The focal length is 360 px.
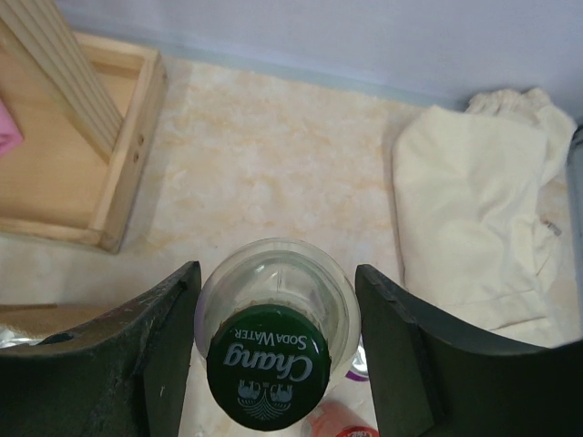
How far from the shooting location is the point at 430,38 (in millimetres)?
439

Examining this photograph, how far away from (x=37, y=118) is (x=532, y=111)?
61.1 centimetres

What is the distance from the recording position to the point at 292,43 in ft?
1.543

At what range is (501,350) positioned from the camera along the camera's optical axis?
6.4 cm

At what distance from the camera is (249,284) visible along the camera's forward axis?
0.401 feet

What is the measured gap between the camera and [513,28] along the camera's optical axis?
1.353 feet

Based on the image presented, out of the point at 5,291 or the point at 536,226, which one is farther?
the point at 536,226

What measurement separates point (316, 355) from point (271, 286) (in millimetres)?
32

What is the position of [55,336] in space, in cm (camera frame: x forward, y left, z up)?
(7.6, 5.1, -2.5)

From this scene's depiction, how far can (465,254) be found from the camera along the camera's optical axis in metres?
0.401

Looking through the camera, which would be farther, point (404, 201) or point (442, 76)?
point (442, 76)

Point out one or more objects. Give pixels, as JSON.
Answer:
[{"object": "clear glass bottle", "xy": [267, 364]}]

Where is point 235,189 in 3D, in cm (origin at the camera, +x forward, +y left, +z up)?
(43.1, 6.7, 3.8)

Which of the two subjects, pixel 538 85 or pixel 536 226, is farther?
pixel 538 85

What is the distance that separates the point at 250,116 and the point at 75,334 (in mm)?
414

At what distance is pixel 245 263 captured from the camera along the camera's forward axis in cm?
12.9

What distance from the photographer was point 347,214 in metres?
0.443

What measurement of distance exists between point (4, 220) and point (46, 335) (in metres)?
0.172
